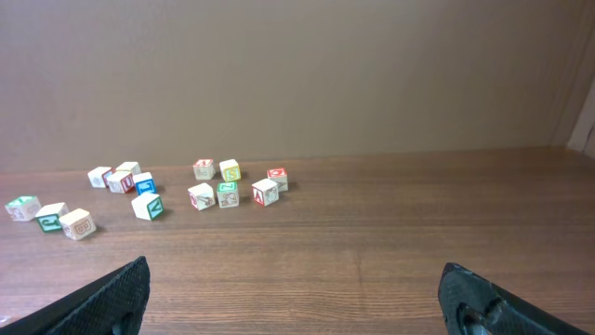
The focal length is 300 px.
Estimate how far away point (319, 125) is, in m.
0.602
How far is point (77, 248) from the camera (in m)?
0.409
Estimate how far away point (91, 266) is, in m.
0.374
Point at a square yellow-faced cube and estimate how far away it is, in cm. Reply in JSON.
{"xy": [228, 166], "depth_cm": 54.7}
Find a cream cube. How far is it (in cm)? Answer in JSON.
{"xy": [77, 223], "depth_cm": 42.3}
